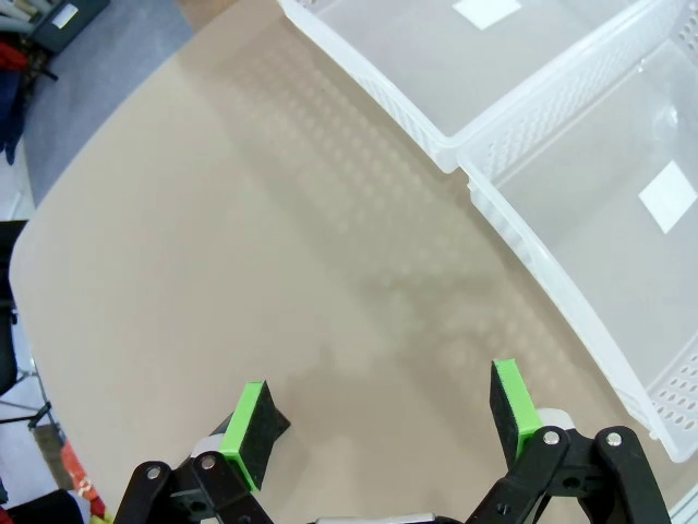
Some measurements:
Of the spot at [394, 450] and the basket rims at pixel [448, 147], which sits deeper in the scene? spot at [394, 450]
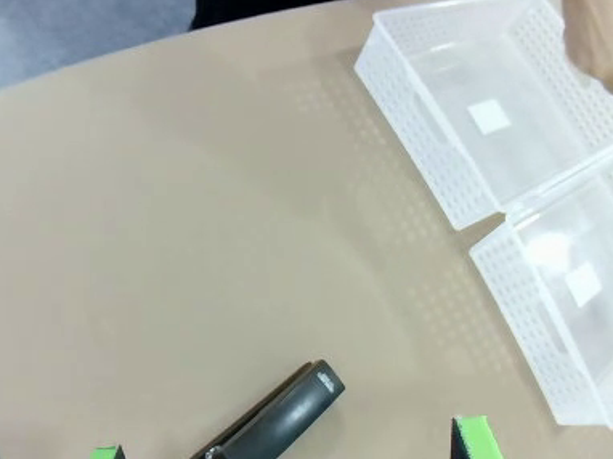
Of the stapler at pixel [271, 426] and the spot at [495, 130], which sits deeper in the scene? spot at [495, 130]
